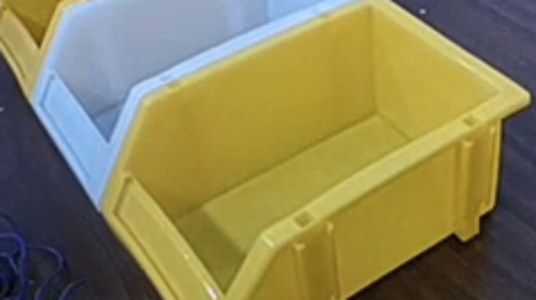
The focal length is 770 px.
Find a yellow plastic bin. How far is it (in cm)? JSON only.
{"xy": [287, 173], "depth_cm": 41.9}
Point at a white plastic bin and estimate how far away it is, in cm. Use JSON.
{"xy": [137, 37], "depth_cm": 45.0}
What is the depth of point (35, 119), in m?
0.474
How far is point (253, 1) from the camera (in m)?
0.487
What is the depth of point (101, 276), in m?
0.384
